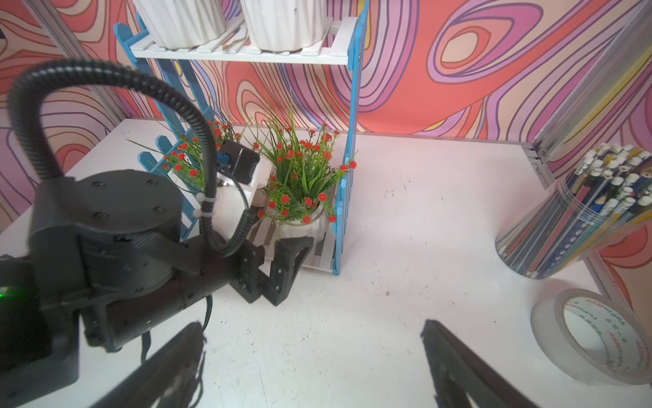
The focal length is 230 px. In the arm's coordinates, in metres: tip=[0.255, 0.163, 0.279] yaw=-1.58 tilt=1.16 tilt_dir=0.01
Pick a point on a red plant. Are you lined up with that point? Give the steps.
Red plant: at (190, 158)
Where the gripper would land if lowered vertically: (327, 384)
Gap right in the image ~ -0.227 m
Gap up in the image ~ 0.279 m
Image right, in the arm's axes = (cos(yaw), sin(yaw)) = (cos(-1.58), sin(-1.58)) = (-0.009, -1.000)
Image up, in the arm's axes = (-sin(yaw), cos(yaw)) = (1.000, -0.009)
Move = gap right * image right + gap up * image up = -0.227 * (-0.009, -1.000) + 0.279 * (1.000, -0.009) = (0.281, 0.224) m
New position = tip + move = (0.255, 0.163) + (0.281, 0.224) = (0.536, 0.387) m
Distance to move = sqrt(0.281**2 + 0.224**2) = 0.359 m
Lined up (within 0.02 m)? 0.359 >= 0.02, so no
